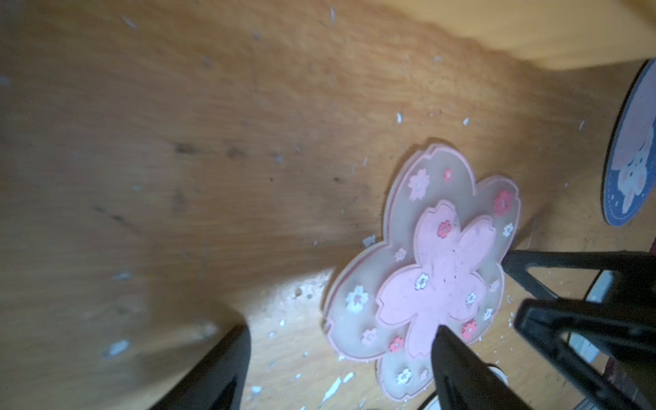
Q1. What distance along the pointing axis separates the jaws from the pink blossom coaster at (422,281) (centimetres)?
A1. 4.0

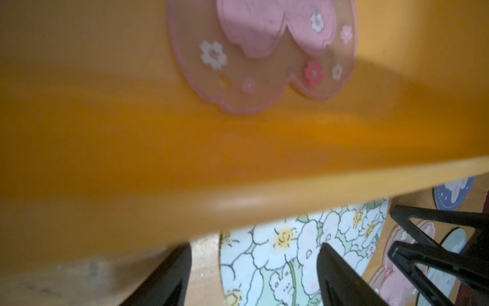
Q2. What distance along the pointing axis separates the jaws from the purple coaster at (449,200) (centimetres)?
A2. 12.5

